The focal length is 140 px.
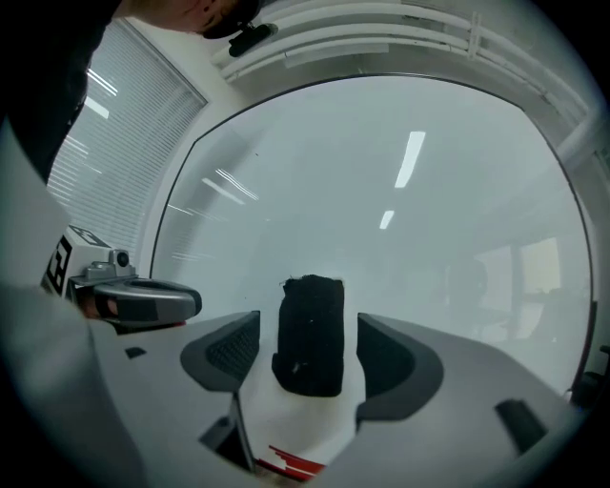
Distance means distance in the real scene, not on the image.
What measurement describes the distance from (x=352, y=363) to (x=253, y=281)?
157 mm

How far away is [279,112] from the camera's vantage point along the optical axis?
0.270m

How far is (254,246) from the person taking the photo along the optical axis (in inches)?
7.76

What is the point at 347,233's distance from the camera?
15.9 cm

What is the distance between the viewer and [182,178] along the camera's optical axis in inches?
14.66

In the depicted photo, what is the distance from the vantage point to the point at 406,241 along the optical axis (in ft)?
0.445

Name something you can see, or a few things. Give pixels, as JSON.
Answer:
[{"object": "eraser", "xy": [310, 335]}]

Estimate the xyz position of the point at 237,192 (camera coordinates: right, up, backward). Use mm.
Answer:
(-126, 92, -238)

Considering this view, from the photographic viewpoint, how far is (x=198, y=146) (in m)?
0.400

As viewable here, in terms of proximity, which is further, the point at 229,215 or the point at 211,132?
the point at 211,132

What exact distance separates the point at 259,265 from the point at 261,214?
7.4 cm

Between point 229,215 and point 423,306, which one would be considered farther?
point 229,215

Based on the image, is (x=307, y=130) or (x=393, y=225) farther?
(x=307, y=130)

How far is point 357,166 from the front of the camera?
0.173 meters

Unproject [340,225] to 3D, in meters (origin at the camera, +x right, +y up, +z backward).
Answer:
(0.039, 0.020, -0.164)

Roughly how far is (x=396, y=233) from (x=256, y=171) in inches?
9.45

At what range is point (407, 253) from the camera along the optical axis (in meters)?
0.133

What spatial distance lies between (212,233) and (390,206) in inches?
11.33
